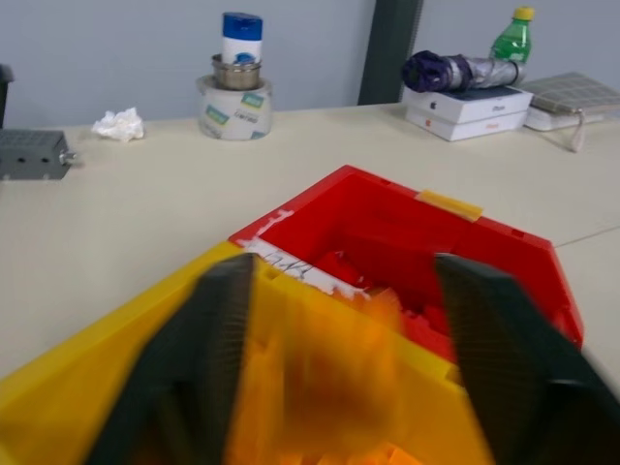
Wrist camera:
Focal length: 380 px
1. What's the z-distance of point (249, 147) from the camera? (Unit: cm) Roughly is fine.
45 cm
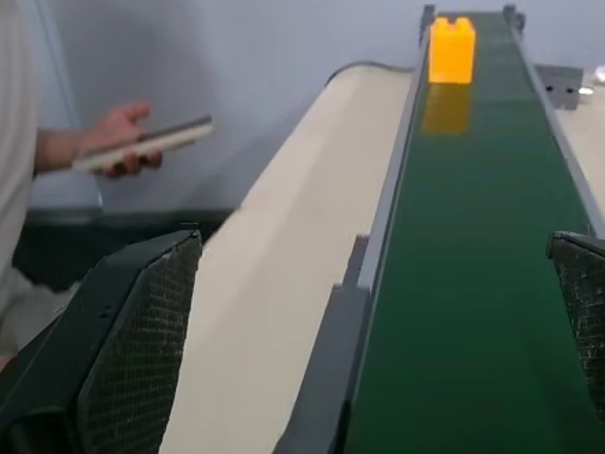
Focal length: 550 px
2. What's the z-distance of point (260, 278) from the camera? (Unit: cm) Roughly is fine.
32 cm
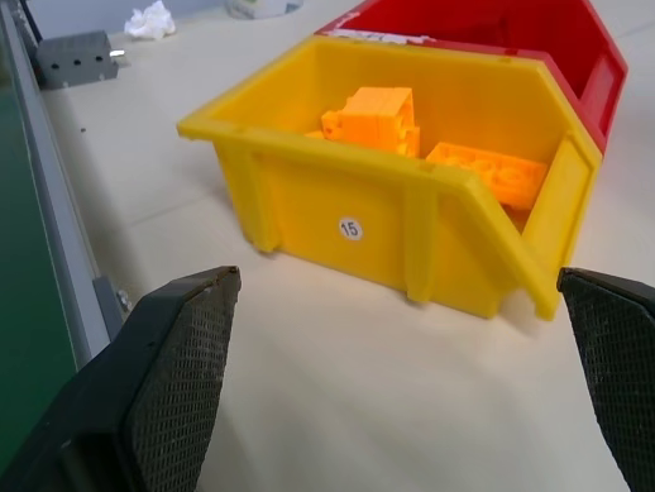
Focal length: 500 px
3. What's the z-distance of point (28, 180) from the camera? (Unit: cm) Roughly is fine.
21 cm
